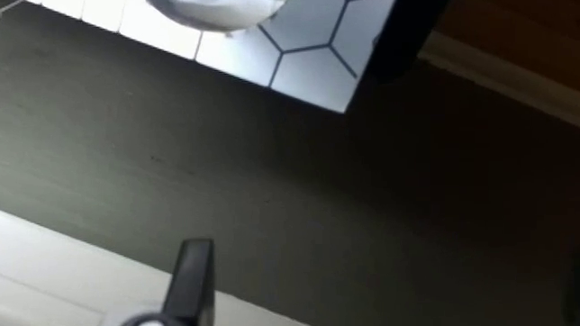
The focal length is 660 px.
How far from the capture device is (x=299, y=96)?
0.686 feet

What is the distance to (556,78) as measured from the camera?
1.032 m

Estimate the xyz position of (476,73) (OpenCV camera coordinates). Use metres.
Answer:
(0.256, -0.123, 0.930)

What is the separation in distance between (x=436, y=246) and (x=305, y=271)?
0.123 meters

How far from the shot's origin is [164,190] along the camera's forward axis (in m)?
0.348

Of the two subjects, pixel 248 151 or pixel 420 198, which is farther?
pixel 420 198

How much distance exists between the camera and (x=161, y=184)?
0.352 m

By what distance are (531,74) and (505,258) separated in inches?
25.37

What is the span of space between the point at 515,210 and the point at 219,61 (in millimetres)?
407

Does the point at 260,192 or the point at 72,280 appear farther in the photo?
the point at 260,192

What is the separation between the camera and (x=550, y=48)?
3.322ft

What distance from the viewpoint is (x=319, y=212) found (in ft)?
1.307

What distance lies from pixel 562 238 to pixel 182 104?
12.58 inches

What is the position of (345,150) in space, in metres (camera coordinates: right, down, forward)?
(0.041, -0.009, 0.494)

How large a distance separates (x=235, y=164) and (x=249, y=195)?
0.103 feet

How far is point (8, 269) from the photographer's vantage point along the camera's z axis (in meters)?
0.197

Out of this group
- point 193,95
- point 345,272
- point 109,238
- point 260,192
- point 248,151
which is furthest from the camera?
point 193,95

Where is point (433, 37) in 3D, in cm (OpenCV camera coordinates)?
(20.7, -18.1, 97.7)

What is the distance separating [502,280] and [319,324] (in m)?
0.171

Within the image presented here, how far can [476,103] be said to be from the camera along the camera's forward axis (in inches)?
31.96

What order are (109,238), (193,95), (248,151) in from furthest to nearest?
1. (193,95)
2. (248,151)
3. (109,238)

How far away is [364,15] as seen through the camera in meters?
0.197

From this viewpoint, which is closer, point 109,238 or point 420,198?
point 109,238
